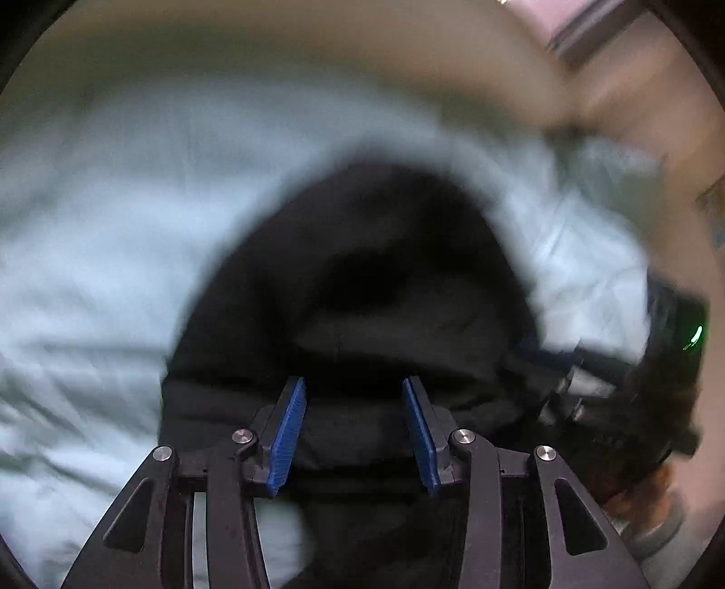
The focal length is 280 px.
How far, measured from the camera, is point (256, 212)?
0.484 feet

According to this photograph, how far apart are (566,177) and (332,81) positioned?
1.683 feet

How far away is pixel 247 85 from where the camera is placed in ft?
0.506

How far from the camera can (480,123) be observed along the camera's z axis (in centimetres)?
30.2

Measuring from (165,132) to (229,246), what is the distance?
9.7 cm

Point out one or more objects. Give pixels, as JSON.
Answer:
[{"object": "large black garment", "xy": [363, 281]}, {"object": "pale blue bed sheet", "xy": [91, 236]}]

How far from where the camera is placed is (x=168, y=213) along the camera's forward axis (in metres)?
0.121

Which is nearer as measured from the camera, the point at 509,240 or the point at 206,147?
the point at 206,147

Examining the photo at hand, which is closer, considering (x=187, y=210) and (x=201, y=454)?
(x=201, y=454)

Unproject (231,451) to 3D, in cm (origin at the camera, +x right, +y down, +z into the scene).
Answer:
(-3.6, 4.1, 6.7)

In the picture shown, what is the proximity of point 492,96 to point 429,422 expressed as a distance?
1.602 feet

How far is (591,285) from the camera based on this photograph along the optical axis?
0.362 m

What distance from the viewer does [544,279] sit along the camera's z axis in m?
0.289

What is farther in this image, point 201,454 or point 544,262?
point 544,262

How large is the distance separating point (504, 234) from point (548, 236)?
14.1cm

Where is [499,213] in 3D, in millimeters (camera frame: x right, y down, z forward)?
(163, -110, 276)

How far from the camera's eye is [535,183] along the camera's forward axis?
0.332 m

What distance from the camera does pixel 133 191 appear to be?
0.112m
